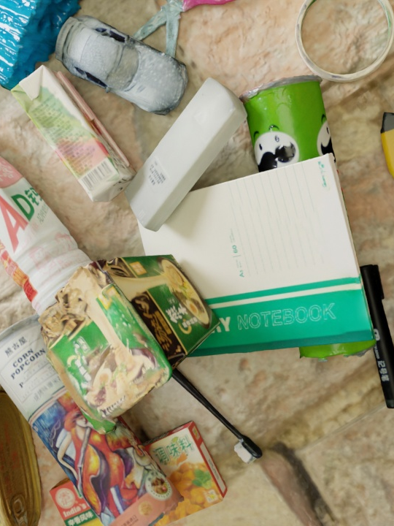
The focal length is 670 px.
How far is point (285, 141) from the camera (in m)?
0.540
